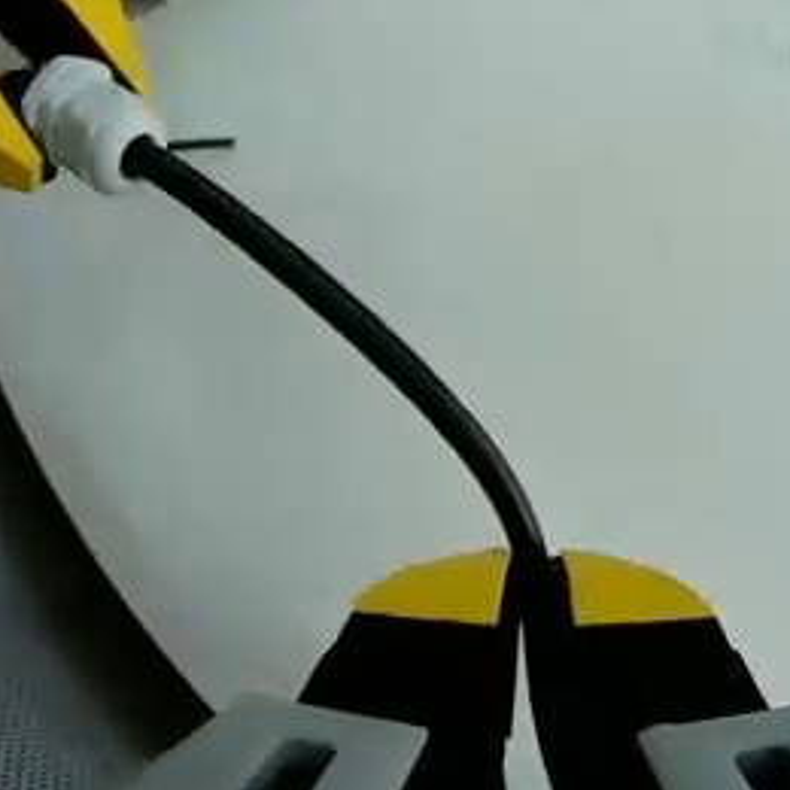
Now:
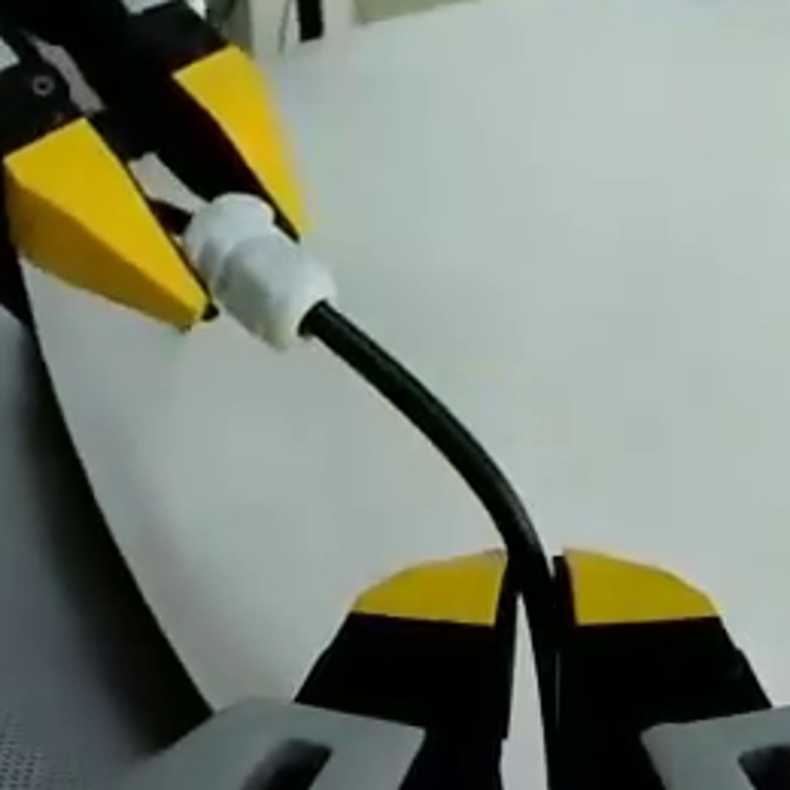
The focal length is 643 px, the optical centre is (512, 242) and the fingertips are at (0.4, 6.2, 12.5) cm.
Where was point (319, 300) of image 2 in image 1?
[141, 134]
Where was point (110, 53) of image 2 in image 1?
out of view
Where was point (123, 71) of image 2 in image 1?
out of view
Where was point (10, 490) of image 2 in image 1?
out of view
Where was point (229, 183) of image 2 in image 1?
[70, 51]
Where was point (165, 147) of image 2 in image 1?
[9, 23]
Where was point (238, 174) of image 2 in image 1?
[81, 44]
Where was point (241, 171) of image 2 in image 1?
[84, 41]
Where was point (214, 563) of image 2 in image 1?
[163, 523]
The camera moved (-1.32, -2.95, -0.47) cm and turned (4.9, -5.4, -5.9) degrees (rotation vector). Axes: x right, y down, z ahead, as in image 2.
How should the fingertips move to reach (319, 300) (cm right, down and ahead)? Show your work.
Match in image 1: (141, 134)
Lens distortion: too large to triangulate
Depth ≈ 10.8 cm
Right of the camera ≈ -3.4 cm
Down from the camera ≈ 1.0 cm
Offset = (right, down, depth) − fingertips = (-3.4, 1.0, 10.8) − (0.4, 6.2, 12.5) = (-3.8, -5.2, -1.7) cm
If I closed now, would that point be between the fingertips? no
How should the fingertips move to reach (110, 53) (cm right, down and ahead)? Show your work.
Match in image 1: out of view, so can't triangulate
Depth ≈ 13.2 cm
Right of the camera ≈ -10.0 cm
Down from the camera ≈ -4.7 cm
Offset = (right, down, depth) − fingertips = (-10.0, -4.7, 13.2) − (0.4, 6.2, 12.5) = (-10.4, -10.9, 0.7) cm
If I closed now, would that point be between the fingertips? no
